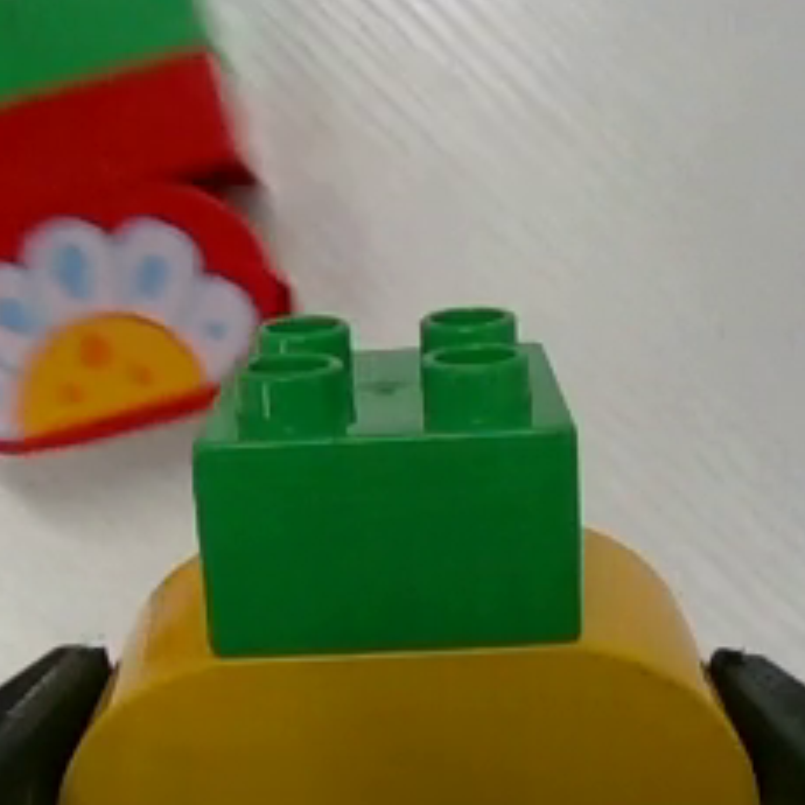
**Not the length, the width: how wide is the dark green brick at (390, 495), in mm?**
About 28 mm.

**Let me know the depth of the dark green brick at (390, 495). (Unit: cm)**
10.3 cm or so.

